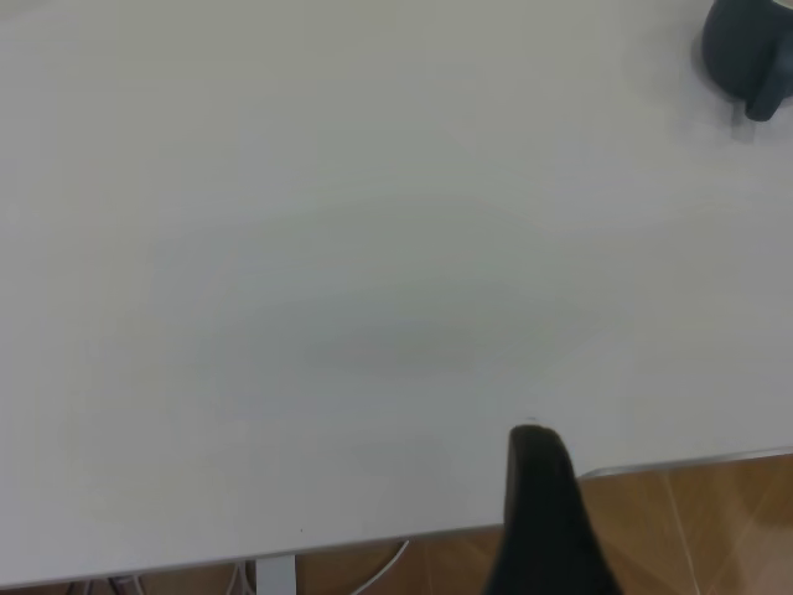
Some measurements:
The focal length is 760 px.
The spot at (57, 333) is 0 cm above the tabletop.
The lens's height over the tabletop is 44 cm.
